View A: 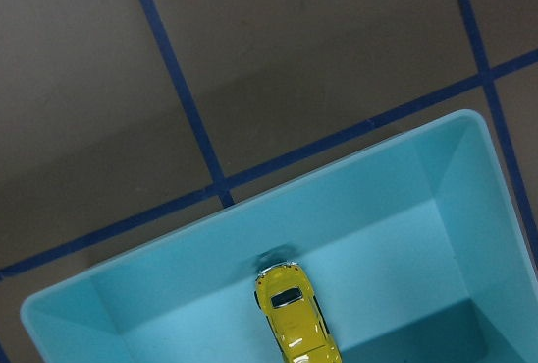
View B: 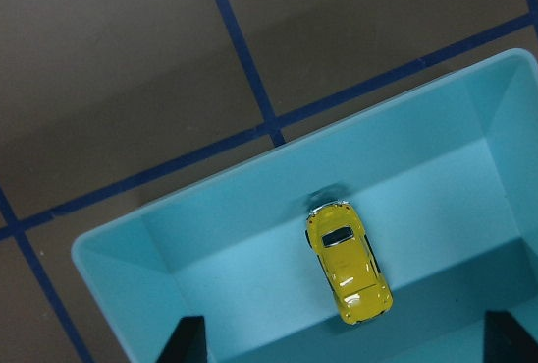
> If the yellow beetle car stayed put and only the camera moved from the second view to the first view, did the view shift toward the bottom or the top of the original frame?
The top
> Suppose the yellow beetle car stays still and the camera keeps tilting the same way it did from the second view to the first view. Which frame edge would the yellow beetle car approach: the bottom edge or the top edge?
The bottom edge
